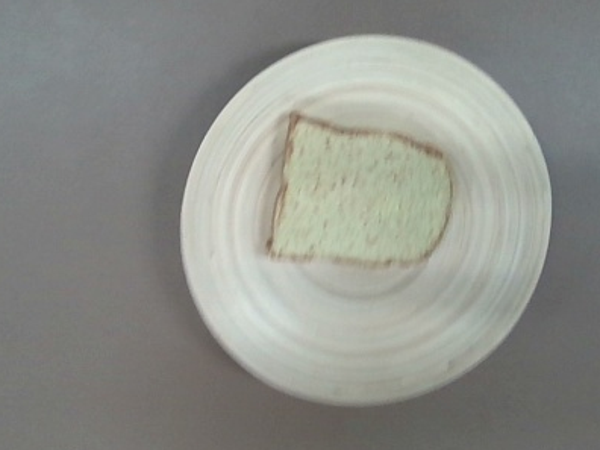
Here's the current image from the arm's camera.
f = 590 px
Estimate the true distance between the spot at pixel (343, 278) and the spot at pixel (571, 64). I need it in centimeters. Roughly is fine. Somewhere around 27 centimeters.
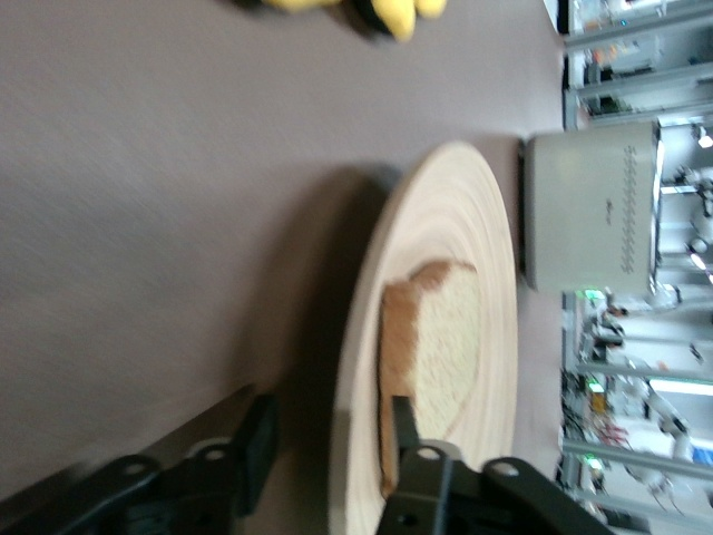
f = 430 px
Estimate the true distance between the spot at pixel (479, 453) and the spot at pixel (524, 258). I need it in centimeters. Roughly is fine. Somewhere around 41 centimeters.
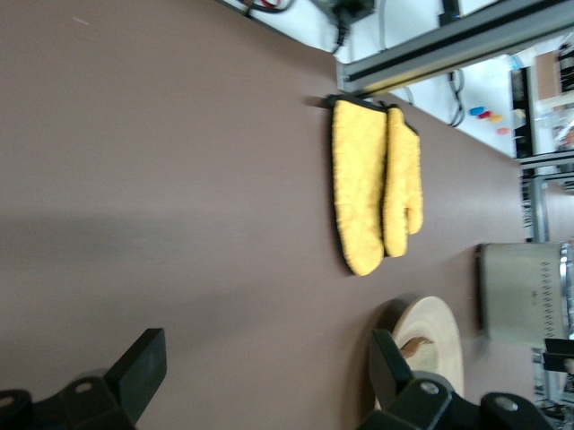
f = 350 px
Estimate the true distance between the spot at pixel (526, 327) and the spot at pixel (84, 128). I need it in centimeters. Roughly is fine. Somewhere around 95 centimeters.
